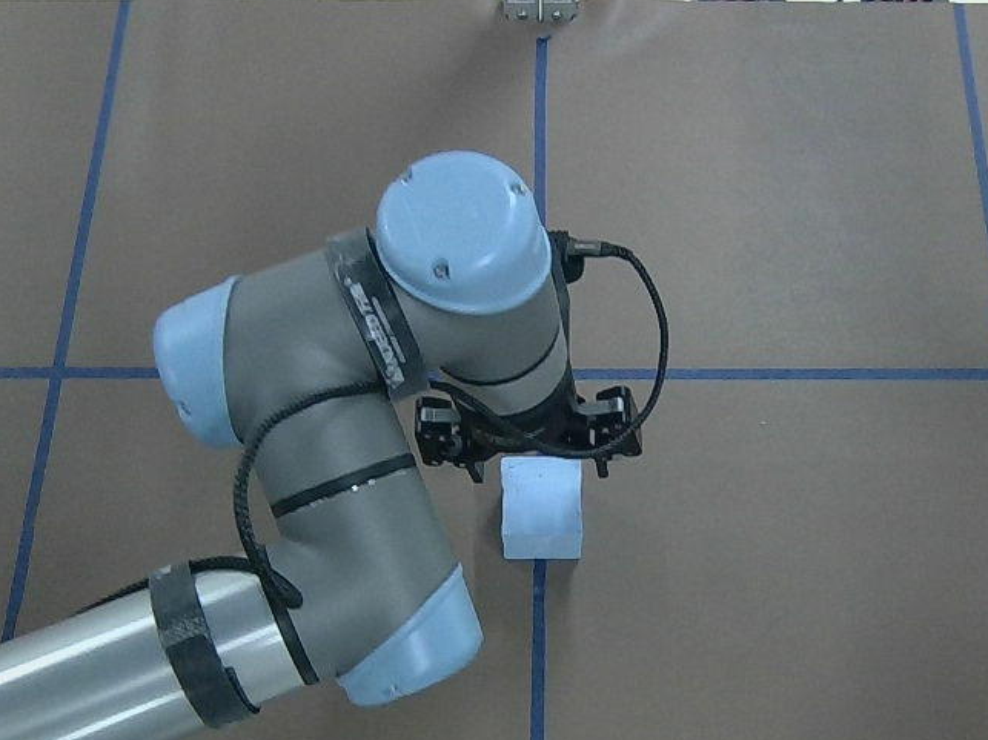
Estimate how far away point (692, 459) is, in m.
0.873
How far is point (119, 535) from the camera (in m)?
0.847
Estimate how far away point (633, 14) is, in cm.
103.0
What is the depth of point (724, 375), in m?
0.899
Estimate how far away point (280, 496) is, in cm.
51.6
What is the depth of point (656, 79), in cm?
101.5
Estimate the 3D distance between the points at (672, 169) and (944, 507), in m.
0.387
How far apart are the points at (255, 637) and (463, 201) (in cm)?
22.1
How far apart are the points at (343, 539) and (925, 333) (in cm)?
60.4
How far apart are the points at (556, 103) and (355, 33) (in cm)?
20.7
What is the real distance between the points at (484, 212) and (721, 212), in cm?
52.3
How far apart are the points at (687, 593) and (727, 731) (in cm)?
10.8
